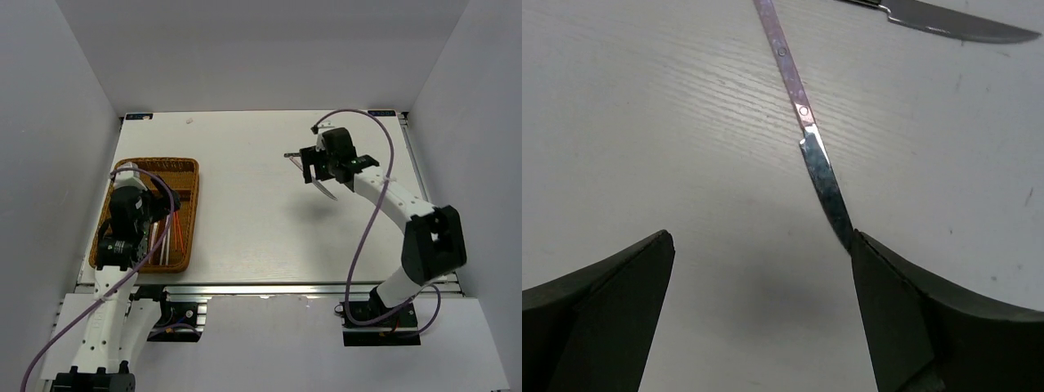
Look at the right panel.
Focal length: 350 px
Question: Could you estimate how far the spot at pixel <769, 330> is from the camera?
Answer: Around 280 mm.

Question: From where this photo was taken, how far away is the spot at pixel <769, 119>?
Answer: Around 267 mm.

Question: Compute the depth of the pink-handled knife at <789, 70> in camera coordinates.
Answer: Around 260 mm.

